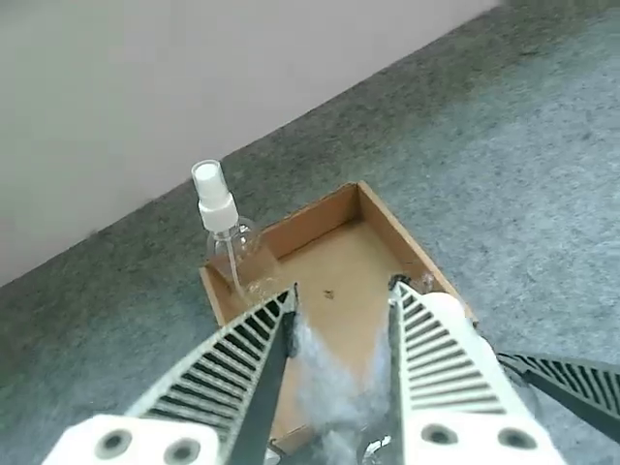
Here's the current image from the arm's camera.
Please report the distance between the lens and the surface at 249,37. 16.5 inches
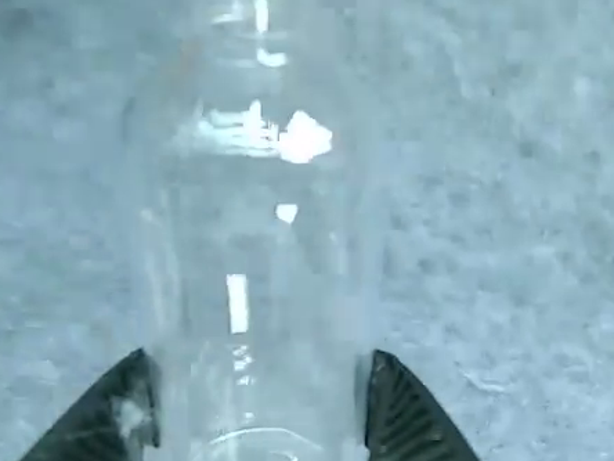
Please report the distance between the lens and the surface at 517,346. 8.0 inches
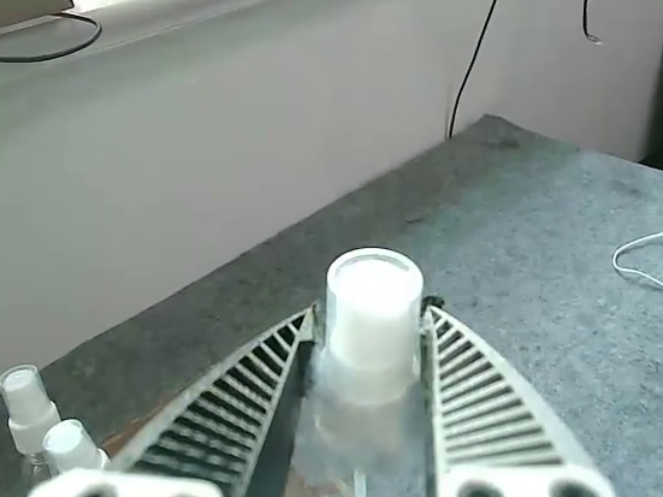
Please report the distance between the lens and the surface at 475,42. 26.6 inches
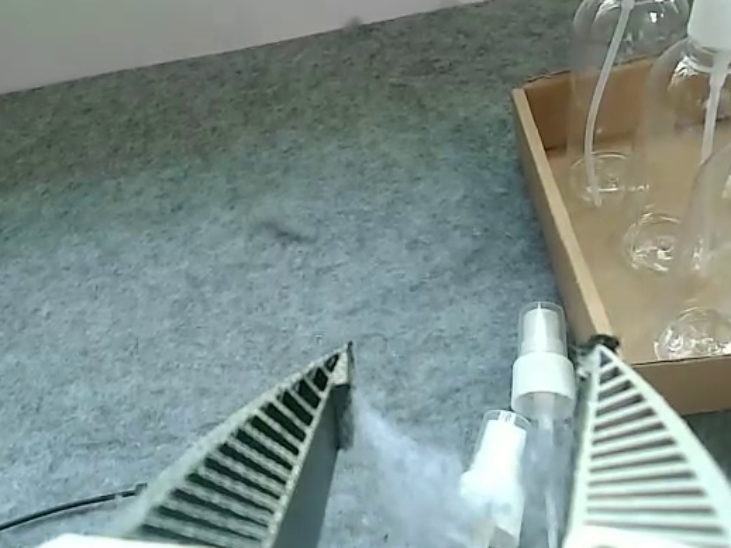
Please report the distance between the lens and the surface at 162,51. 17.6 inches
